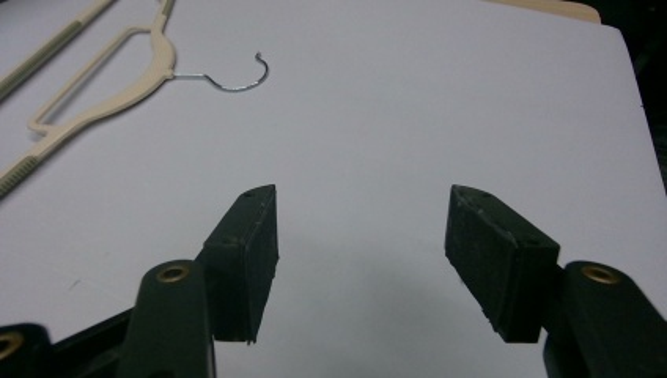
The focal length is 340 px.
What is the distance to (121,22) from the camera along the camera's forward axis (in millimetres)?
350

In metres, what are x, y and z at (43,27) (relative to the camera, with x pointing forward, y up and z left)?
(0.348, 0.165, 0.297)

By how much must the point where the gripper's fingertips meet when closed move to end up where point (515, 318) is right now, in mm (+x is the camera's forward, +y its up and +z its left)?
(-41, -21, -29)

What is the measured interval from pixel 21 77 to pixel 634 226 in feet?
1.471

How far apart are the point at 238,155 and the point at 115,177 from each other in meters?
0.077

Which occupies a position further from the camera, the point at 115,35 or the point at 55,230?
the point at 115,35

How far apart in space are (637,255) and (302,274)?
16.9 cm

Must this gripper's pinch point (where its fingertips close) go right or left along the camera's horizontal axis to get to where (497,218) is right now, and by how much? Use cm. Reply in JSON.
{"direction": "right", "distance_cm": 2.9}

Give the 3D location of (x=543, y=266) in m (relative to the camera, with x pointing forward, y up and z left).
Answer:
(0.068, -0.016, -0.042)

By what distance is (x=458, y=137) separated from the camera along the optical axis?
0.228 meters

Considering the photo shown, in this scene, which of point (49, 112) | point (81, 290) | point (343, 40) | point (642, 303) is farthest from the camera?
point (343, 40)

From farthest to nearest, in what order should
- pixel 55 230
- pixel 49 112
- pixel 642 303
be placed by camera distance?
pixel 49 112 > pixel 55 230 > pixel 642 303

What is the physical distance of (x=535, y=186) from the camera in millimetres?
200

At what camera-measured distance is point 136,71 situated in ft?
0.953

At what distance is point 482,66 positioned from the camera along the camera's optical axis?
0.917 ft

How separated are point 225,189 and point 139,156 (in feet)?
0.230

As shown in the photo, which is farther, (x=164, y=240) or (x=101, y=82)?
(x=101, y=82)

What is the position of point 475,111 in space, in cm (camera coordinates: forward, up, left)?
(24.4, 5.5, -10.2)

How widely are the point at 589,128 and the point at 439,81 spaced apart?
0.351 ft

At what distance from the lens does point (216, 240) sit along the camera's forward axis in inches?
2.77

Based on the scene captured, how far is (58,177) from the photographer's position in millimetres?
215

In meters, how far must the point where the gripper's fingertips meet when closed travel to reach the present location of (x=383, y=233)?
0.075

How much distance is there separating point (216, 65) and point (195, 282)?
271 millimetres

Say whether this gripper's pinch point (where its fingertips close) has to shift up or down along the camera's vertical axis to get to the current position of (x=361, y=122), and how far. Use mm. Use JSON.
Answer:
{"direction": "up", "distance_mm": 53}

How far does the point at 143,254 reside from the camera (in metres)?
0.179

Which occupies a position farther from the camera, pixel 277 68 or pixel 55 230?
pixel 277 68

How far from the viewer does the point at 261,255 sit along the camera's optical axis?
80mm
